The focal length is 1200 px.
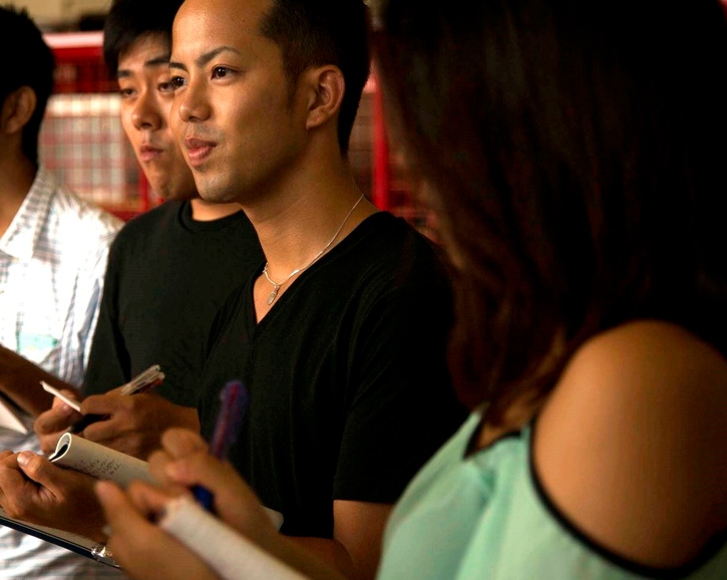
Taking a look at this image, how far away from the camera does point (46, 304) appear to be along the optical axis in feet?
7.90

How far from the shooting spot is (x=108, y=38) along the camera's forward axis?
237cm

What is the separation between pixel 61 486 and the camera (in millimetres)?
1448

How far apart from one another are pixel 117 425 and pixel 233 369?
0.59 feet

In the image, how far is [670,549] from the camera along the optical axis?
0.83m

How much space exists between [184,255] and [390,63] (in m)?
1.21

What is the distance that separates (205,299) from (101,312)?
0.27 metres

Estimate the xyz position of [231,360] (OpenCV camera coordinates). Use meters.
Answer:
(-0.18, 0.09, 1.59)

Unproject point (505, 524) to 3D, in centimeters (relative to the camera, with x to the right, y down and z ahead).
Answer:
(10, 17, 86)

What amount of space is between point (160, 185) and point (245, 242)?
26 centimetres

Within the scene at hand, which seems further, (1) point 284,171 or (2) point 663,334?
(1) point 284,171

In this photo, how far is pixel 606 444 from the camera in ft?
2.69

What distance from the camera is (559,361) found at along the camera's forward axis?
35.2 inches

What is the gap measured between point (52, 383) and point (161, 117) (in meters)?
0.55

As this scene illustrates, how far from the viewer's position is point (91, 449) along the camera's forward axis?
1380 mm

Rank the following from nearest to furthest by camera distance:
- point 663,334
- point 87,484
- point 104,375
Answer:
point 663,334, point 87,484, point 104,375

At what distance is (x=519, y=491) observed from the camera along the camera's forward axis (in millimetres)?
852

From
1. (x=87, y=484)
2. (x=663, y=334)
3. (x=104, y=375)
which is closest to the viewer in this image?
(x=663, y=334)

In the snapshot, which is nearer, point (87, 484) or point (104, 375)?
point (87, 484)

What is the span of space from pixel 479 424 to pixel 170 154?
1399 mm

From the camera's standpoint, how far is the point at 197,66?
1.63 metres

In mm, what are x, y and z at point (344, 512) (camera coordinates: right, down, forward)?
(-21, 249, 1338)

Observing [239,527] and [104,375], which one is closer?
[239,527]
